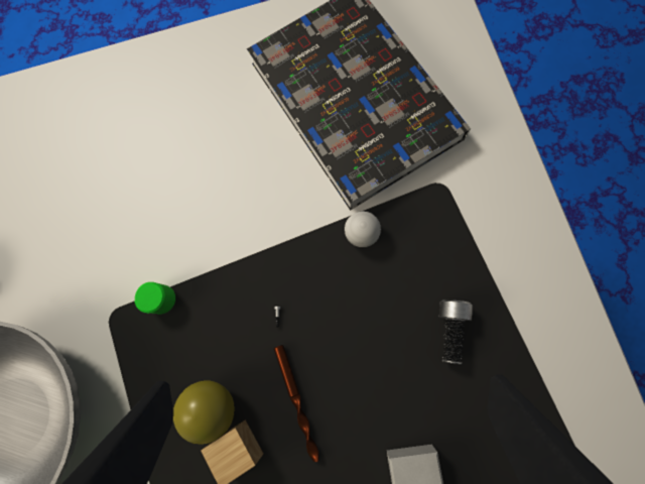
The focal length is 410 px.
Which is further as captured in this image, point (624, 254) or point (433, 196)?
point (624, 254)

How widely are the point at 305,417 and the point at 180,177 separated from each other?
0.785ft

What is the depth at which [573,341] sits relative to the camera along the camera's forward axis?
1.089 feet

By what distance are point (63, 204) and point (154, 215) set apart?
3.54 inches

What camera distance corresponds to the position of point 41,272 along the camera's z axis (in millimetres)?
375

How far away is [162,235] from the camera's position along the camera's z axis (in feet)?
1.230

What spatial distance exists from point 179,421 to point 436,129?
0.308 m

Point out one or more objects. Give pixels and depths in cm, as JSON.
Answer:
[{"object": "book", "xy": [357, 97], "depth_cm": 36.6}, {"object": "bolt", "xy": [454, 329], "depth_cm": 32.2}, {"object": "cylinder", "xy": [154, 297], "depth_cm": 33.8}, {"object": "ball", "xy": [362, 229], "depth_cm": 33.3}, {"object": "block", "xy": [232, 454], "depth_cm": 30.3}]

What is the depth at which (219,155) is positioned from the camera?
388 millimetres

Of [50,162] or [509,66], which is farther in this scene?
[509,66]

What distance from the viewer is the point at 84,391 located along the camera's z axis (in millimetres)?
350

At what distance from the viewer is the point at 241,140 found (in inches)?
15.35

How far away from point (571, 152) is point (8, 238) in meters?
1.202

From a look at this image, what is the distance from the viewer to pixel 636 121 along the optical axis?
3.585 ft

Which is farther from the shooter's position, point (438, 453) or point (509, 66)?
point (509, 66)

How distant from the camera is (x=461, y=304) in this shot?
0.320 meters

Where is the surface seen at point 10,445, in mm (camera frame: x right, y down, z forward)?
(-257, 167, 341)

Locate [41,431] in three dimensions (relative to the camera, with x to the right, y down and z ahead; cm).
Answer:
(-23.2, 15.6, 34.1)
